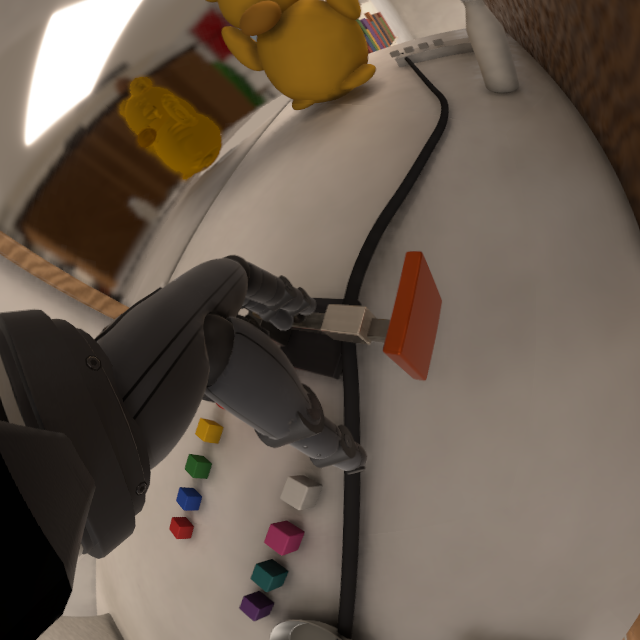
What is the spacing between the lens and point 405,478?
0.21 metres

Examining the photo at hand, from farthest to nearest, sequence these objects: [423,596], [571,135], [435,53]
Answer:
[435,53] > [571,135] > [423,596]

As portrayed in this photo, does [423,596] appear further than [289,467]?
No

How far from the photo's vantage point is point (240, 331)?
0.285ft

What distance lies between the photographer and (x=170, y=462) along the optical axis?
399 mm

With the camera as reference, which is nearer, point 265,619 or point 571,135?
point 265,619

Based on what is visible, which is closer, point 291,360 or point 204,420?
point 291,360

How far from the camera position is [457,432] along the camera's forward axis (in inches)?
8.00

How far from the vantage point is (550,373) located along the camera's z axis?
17.4 cm

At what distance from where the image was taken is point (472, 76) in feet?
1.29

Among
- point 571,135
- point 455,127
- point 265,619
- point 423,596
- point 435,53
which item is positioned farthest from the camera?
point 435,53

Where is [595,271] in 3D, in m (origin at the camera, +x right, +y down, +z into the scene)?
(0.271, -0.048, 0.171)

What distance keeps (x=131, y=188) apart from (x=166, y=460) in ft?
2.37

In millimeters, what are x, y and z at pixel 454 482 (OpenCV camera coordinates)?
(113, 137, 185)

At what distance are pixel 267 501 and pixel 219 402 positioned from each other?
26.2 cm

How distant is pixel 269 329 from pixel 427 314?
0.17 metres

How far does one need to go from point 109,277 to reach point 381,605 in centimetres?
87.1

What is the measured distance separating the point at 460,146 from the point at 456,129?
0.06m

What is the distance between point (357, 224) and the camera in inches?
14.91

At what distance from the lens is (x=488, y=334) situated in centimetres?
22.2

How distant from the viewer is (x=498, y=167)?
0.28m

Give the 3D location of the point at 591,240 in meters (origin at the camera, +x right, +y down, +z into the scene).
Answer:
(0.285, -0.084, 0.180)

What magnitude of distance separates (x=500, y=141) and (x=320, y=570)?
60.1 cm
